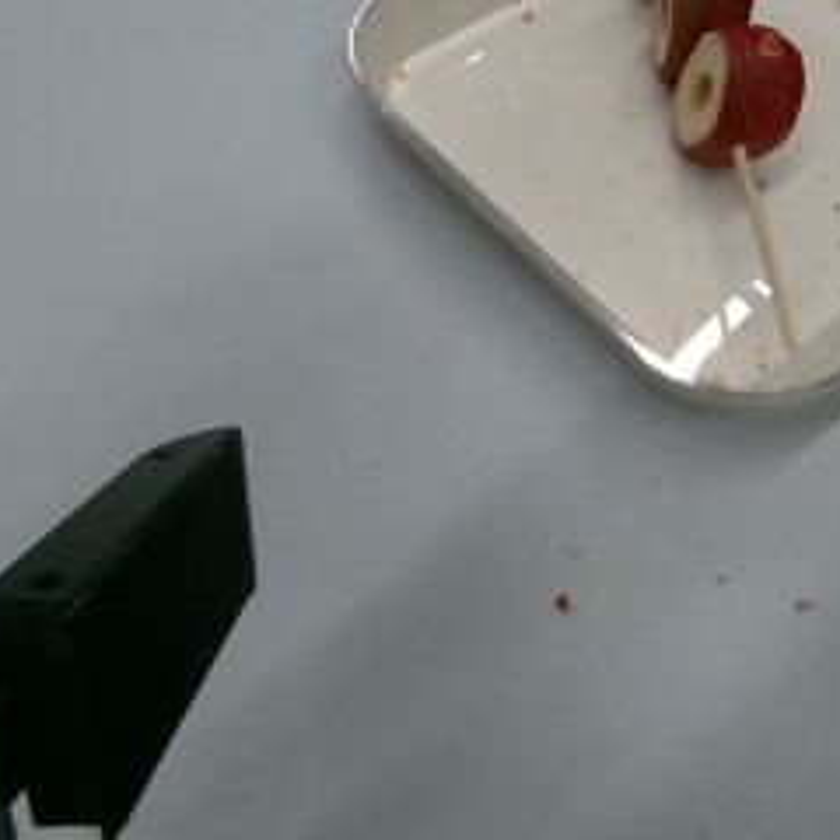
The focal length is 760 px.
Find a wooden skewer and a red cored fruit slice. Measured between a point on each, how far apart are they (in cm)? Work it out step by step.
Wooden skewer: pixel (740, 152), depth ≈ 18.1 cm
Red cored fruit slice: pixel (740, 96), depth ≈ 17.3 cm
Offset across the image ≈ 1.0 cm
Depth offset = 18.1 - 17.3 = 0.8 cm
Total distance = √(offset across the image² + depth offset²) = √(1.0² + 0.8²) = 1.3 cm
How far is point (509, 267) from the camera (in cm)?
18.2
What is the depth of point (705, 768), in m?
0.13
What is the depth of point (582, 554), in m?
0.15
